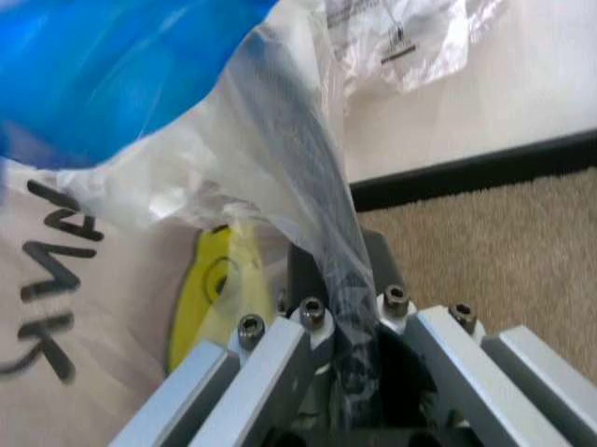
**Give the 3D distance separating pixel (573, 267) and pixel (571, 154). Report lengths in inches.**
4.6

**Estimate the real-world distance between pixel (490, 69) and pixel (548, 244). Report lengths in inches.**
7.0

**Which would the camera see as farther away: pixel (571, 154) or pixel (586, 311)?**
pixel (571, 154)

